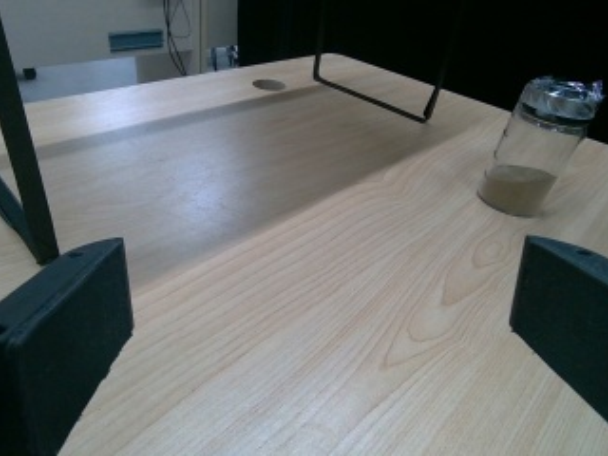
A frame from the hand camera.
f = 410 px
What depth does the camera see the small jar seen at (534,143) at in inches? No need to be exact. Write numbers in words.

seventeen inches

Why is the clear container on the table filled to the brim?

The container is not filled to the brim; only its lower part holds a brownish substance.

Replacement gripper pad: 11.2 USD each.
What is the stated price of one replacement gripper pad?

11.2 USD

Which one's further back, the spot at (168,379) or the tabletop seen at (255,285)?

the tabletop seen at (255,285)

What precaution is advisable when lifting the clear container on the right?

Grip gently and keep upright.

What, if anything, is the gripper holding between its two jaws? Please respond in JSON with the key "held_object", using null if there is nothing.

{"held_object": null}

